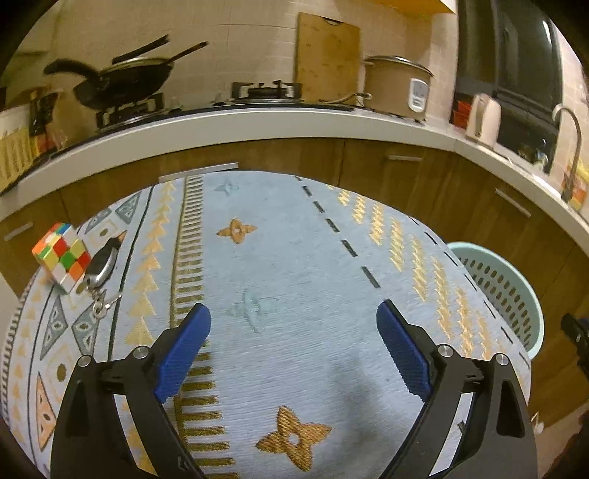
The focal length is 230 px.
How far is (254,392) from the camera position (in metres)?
0.12

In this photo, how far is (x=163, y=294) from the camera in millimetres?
171

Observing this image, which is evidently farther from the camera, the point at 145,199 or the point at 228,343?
the point at 145,199

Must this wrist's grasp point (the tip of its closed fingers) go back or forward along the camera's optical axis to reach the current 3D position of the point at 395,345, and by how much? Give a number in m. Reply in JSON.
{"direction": "back", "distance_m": 0.041}

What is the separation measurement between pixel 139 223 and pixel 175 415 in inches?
9.50

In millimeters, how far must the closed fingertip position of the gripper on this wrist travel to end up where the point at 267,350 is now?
43

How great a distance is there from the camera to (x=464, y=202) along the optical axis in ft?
1.95

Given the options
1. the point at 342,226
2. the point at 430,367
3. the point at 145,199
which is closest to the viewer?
the point at 430,367

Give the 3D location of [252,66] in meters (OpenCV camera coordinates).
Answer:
(-0.169, -0.720, 0.699)

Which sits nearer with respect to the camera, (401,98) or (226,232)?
(226,232)

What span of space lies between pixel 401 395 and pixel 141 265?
25.6 cm

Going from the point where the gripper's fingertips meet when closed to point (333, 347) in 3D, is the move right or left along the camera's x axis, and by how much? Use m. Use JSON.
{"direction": "right", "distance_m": 0.028}

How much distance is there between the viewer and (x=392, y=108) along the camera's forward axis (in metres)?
0.65

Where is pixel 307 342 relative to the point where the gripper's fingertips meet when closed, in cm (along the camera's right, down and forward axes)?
(0.9, 3.4, 1.7)

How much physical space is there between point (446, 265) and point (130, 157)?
475 mm

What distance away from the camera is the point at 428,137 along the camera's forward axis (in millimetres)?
500

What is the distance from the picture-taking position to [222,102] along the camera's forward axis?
404 mm

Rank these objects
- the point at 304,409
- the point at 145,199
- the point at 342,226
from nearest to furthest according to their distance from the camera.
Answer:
the point at 304,409 < the point at 342,226 < the point at 145,199

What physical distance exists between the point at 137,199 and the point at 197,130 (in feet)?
0.48

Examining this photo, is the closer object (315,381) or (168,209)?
(315,381)

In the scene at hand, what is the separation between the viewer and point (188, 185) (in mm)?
315

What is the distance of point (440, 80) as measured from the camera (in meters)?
0.79

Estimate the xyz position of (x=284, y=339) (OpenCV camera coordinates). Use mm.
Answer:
(-7, 67, 149)

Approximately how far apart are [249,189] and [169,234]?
0.13m

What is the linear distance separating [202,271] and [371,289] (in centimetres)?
15.2

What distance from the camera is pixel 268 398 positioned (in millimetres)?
116

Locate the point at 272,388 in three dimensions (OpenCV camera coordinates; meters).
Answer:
(-0.014, 0.091, 0.121)
